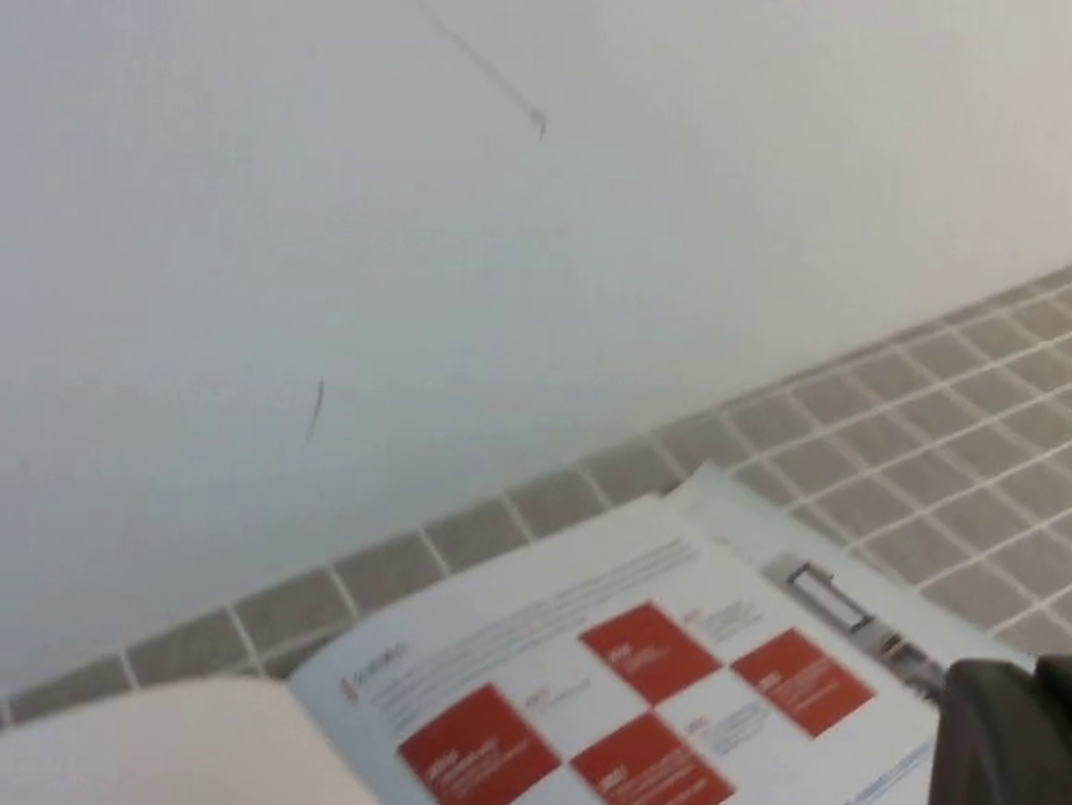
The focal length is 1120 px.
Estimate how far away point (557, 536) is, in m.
0.612
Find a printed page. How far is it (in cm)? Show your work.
Position in the image: (607, 709)
Endpoints: (297, 694), (913, 694)
Size in pixels = 913 - 297 = 616 px
Actual size ≈ 28.7 cm
Distance from the camera = focal length × actual size / size in pixels = 1120 × 28.7 / 616 = 52.2 cm
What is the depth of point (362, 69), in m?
0.443
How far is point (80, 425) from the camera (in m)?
0.456
